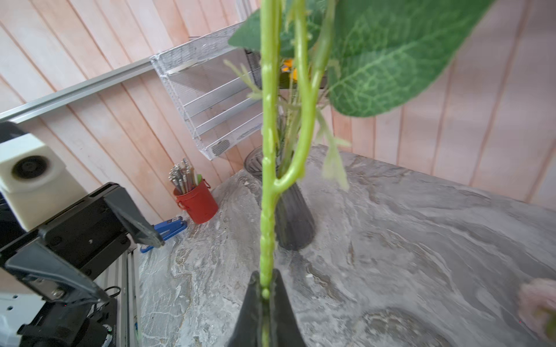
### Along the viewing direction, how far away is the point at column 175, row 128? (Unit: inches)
26.7

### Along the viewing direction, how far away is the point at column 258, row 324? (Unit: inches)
2.5

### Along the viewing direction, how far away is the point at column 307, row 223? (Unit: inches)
16.4

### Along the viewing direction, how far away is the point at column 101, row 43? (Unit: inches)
20.6

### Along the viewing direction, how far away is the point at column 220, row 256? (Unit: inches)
19.6

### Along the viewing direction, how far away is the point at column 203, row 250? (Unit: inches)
20.8

